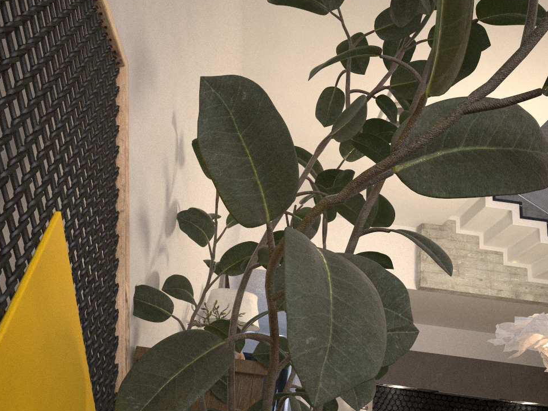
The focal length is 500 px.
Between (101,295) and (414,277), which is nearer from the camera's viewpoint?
(101,295)

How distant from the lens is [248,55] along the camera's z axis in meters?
3.85

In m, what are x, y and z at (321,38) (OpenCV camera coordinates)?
(0.33, -1.17, 3.60)

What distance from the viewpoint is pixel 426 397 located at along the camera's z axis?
735 cm

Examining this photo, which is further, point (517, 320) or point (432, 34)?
point (517, 320)

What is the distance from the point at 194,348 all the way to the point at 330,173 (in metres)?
0.99

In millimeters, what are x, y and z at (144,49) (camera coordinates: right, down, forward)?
(-331, -396, 1308)

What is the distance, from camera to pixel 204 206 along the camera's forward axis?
9.06 ft

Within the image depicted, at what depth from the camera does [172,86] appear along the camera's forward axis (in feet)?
5.48

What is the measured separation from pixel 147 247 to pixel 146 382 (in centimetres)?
104

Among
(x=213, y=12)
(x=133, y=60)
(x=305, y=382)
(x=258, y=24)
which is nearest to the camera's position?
(x=305, y=382)

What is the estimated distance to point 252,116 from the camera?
0.55 meters

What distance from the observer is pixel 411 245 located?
6314mm

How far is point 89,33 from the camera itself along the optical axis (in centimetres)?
75

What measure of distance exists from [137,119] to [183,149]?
65 centimetres

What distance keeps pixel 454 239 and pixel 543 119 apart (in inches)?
93.0

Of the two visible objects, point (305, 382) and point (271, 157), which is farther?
point (271, 157)

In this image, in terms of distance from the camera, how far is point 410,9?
3.71 feet

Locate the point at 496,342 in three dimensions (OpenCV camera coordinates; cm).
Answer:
(166, 102, 367)

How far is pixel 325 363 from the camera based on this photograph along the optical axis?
1.25ft

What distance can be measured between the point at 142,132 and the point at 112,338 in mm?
783

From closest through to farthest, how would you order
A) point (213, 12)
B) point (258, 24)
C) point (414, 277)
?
1. point (213, 12)
2. point (258, 24)
3. point (414, 277)

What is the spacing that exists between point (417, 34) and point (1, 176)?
4.34 feet
